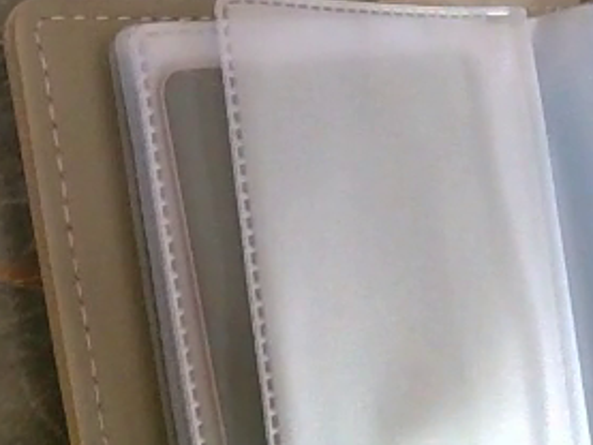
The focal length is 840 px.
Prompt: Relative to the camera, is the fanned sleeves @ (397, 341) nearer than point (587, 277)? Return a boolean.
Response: true

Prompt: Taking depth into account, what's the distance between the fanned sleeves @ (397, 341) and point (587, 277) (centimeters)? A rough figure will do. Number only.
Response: 4

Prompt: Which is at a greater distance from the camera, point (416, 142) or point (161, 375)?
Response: point (416, 142)

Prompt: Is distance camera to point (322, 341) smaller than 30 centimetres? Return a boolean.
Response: true

